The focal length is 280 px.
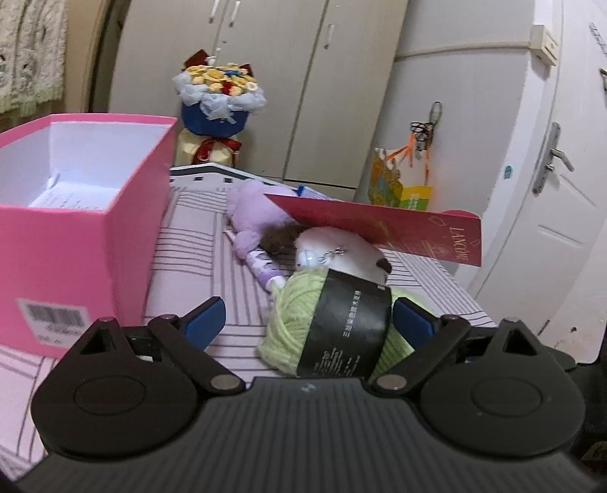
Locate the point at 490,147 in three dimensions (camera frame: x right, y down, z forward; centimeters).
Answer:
(47.8, -22.5, 59.7)

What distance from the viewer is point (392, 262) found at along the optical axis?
377 millimetres

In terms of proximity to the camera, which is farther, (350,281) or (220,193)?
(220,193)

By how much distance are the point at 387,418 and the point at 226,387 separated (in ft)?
0.123

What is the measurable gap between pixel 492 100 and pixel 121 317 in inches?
33.64

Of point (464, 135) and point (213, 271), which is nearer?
point (213, 271)

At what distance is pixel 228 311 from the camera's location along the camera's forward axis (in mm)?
220

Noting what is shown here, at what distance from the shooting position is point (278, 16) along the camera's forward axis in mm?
778

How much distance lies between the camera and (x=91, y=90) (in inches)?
21.02

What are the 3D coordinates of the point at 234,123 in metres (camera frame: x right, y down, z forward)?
(-0.199, -0.306, 0.724)

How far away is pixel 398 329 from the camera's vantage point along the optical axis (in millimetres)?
141

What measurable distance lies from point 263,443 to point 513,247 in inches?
35.70

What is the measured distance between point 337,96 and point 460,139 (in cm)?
51.5

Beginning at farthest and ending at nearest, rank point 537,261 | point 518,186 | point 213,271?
point 537,261 → point 518,186 → point 213,271

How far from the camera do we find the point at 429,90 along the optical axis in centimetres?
84.1

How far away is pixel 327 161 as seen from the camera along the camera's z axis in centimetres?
113.2

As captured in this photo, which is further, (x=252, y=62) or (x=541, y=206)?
(x=252, y=62)

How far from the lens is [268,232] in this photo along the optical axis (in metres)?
0.290

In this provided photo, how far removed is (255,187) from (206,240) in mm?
83

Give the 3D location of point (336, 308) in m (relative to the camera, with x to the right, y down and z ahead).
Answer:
(0.017, 0.042, 0.155)

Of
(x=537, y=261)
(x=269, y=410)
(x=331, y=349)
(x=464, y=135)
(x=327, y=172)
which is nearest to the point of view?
(x=269, y=410)

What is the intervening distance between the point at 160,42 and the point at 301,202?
0.913 m

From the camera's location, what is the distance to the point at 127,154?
314 mm
